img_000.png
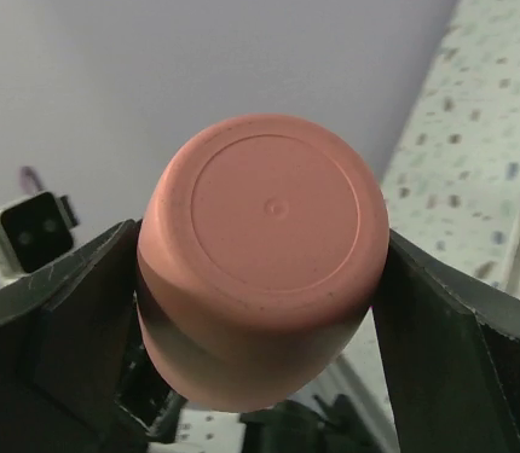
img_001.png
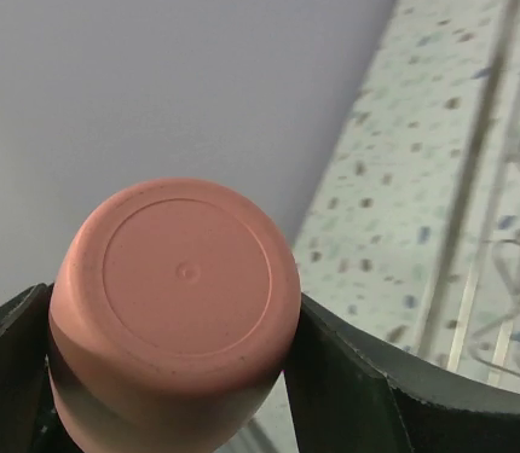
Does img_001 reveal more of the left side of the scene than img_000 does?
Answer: no
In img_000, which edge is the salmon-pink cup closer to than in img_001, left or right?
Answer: right
